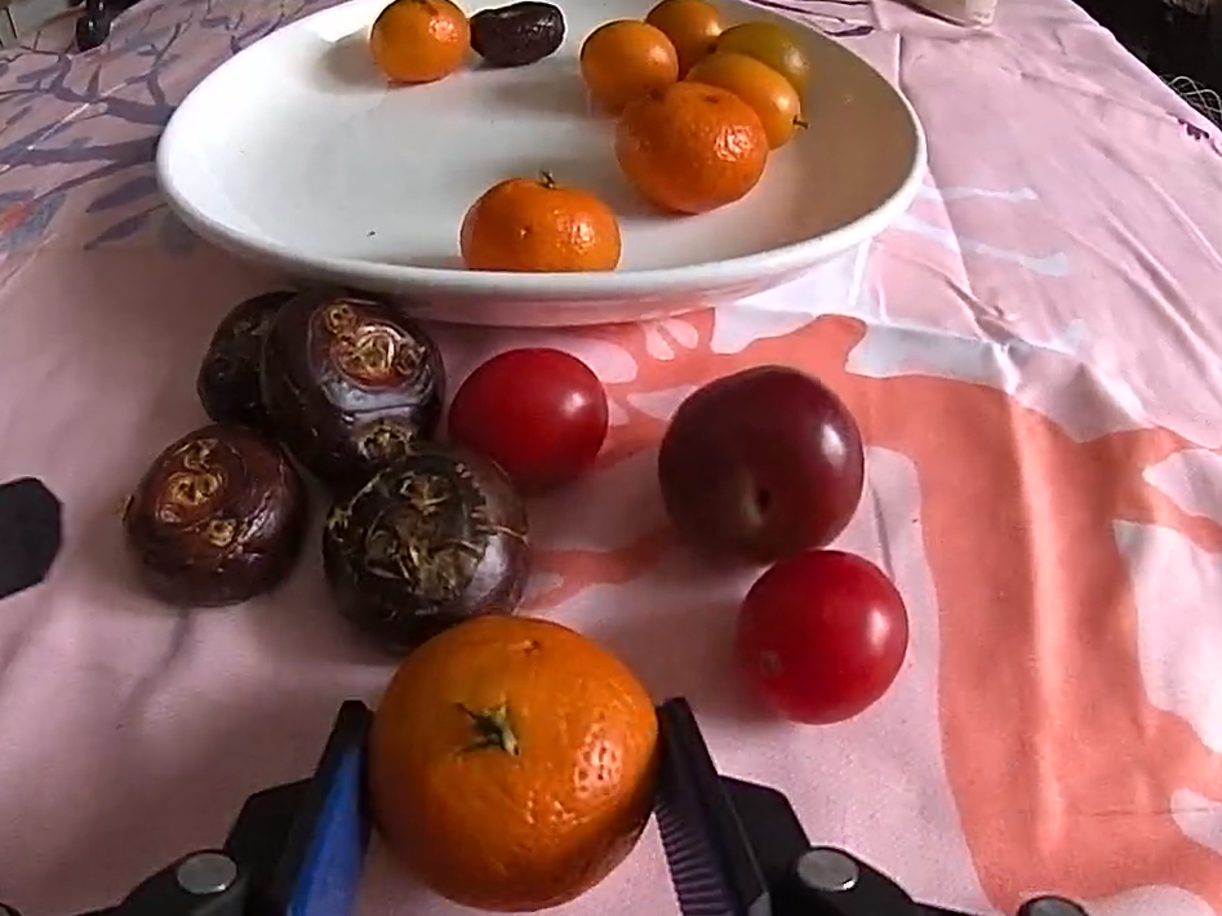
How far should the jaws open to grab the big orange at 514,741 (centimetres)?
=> Approximately 3.9 centimetres.
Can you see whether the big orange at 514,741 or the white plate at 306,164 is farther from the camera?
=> The white plate.
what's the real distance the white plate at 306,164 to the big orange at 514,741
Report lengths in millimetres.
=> Approximately 233 millimetres.
